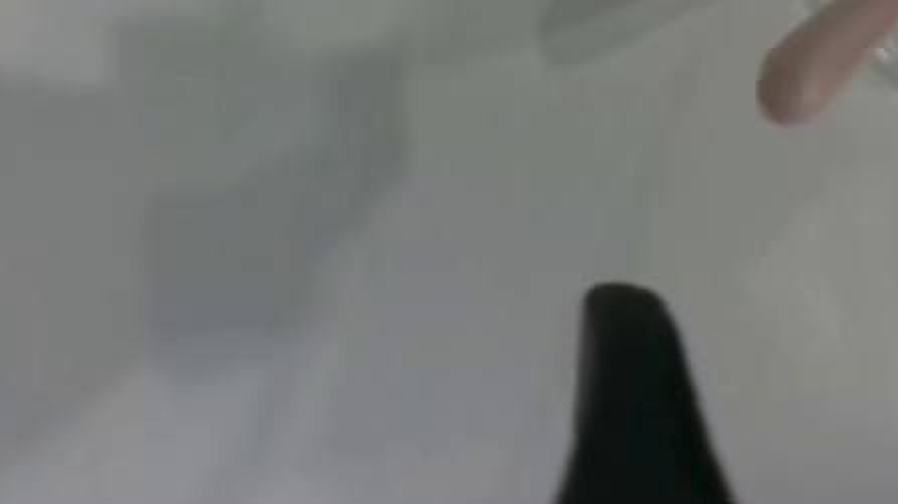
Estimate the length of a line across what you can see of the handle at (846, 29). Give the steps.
True span ≈ 1.0 cm
Edges: (824, 7), (869, 53)
Span in pixels = √((869 − 824)² + (53 − 7)²) = 64 px
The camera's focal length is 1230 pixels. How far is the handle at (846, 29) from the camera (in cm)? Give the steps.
Distance = focal length × true span / span in pixels = 1230 × 1.0 / 64 = 19.2 cm
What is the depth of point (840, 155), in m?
0.27
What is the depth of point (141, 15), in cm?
18.5
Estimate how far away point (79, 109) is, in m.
0.18
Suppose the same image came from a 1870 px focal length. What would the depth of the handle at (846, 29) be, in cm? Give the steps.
Distance = focal length × true span / span in pixels = 1870 × 1.0 / 64 = 29.2 cm
